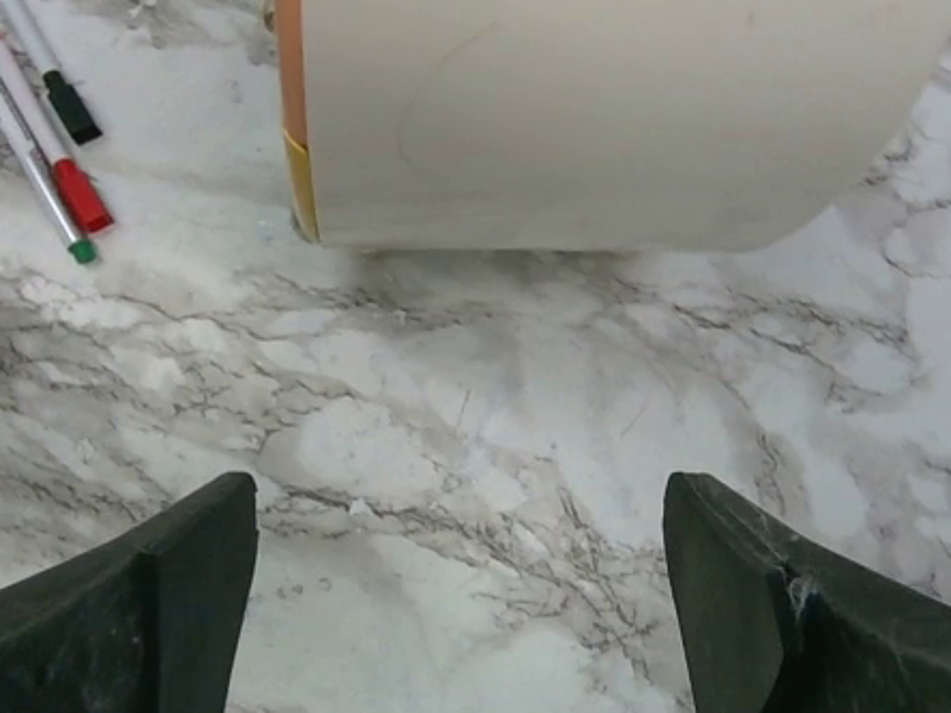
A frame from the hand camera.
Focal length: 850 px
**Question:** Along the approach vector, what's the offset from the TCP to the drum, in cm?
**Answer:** Around 11.2 centimeters

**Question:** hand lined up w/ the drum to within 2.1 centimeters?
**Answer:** No

